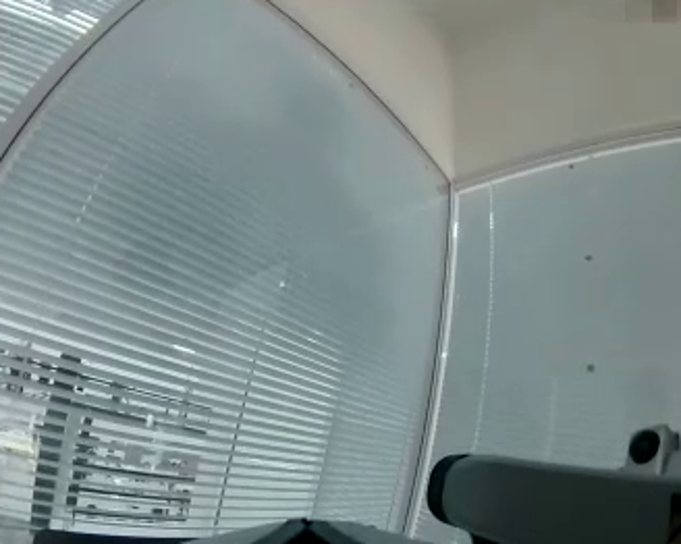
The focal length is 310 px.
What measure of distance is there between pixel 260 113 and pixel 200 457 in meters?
0.752

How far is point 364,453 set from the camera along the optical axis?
0.728 m

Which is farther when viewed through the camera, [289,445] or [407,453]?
[407,453]

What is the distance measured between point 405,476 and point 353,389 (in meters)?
0.390

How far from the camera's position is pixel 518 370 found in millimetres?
875

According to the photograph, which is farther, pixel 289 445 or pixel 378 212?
pixel 378 212

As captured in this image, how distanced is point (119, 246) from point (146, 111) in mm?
276

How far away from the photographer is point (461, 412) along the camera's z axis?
0.918 m

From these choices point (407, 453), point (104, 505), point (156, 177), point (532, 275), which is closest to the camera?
point (104, 505)

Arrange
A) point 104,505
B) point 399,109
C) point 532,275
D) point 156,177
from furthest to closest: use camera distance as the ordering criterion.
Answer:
1. point 399,109
2. point 532,275
3. point 156,177
4. point 104,505

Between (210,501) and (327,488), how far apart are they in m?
0.302

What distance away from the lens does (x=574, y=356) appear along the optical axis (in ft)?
2.582

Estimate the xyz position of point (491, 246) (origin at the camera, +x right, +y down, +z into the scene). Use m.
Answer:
(0.554, -0.115, 1.156)

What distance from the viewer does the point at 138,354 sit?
0.429 m

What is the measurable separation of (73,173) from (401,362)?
2.955ft

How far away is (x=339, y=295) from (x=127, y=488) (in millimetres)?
610

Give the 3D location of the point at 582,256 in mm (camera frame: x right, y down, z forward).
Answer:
(764, -93, 910)

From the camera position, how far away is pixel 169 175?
0.540 meters

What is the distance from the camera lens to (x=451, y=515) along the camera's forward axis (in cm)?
7.6

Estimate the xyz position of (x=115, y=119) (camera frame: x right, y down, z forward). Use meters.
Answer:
(-0.382, -0.299, 0.487)

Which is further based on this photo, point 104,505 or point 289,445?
point 289,445

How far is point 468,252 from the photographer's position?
1.210 meters

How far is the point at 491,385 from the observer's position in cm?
90.6
